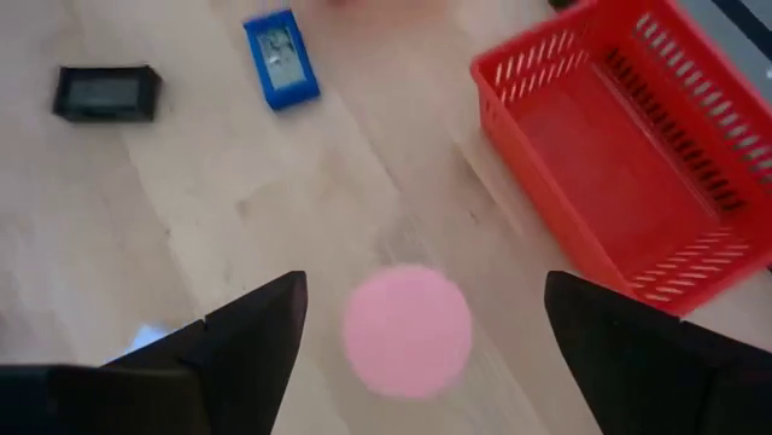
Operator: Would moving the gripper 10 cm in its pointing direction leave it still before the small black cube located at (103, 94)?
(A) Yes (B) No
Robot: A
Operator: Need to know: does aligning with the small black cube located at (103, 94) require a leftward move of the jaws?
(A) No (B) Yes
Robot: B
